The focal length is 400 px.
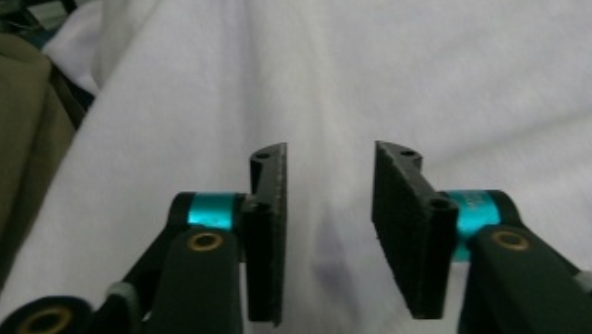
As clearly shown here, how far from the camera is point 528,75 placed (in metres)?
0.174

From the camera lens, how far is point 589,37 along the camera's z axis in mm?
183

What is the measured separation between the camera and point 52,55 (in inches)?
13.01

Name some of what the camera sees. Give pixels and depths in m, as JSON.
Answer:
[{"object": "towel", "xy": [452, 53], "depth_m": 0.186}]

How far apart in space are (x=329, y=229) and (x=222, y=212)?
0.218ft

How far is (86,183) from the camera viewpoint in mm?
160

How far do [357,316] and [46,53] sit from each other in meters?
0.343

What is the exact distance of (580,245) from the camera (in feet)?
0.408

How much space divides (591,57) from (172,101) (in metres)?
0.189

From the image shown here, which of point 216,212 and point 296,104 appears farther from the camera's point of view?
point 296,104

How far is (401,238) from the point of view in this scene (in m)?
0.088

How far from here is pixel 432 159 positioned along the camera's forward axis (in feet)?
0.519

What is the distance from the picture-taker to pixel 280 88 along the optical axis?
0.569ft

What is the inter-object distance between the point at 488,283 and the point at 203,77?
6.26 inches

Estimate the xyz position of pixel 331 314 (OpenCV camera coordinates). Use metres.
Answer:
(0.012, 0.049, 0.133)

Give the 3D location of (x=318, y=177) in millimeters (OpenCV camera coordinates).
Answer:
(9, 4, 158)

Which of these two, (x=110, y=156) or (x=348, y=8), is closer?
(x=110, y=156)

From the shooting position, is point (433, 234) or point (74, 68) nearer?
point (433, 234)
